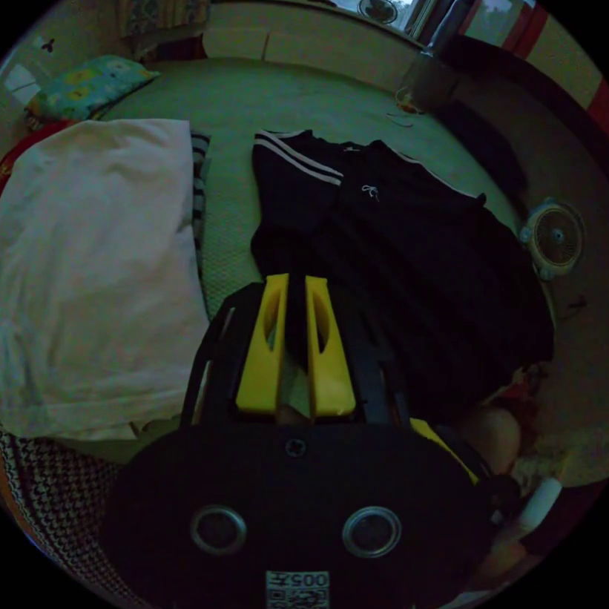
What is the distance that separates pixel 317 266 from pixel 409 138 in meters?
0.904

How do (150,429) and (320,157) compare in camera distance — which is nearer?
(150,429)

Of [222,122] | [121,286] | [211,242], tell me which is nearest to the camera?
[121,286]

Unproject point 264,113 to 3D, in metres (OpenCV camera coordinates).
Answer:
(-0.129, -0.619, 0.496)

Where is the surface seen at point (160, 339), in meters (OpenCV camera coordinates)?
(-0.171, 0.044, 0.213)

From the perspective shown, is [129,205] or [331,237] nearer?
[129,205]

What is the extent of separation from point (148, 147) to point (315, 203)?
1.022 feet

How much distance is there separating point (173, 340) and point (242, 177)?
0.353m

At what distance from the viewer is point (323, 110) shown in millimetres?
596

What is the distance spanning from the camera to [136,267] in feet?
0.641

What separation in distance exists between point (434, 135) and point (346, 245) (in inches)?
47.37

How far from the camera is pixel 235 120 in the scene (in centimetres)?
45.2

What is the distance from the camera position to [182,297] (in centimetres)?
23.1

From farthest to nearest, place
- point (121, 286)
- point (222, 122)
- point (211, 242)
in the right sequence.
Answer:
1. point (222, 122)
2. point (211, 242)
3. point (121, 286)

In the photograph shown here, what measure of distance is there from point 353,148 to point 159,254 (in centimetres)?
52.5

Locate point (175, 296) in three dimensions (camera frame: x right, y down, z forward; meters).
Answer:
(-0.157, -0.008, 0.225)

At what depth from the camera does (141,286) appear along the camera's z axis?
199mm

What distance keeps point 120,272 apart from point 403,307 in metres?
0.435

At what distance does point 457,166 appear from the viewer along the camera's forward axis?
729mm

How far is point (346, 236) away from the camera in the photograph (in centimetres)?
37.3

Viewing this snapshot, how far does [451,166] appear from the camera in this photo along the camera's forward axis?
70.0 centimetres

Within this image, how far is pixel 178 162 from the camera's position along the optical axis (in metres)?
0.234

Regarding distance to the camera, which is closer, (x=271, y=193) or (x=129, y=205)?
(x=129, y=205)
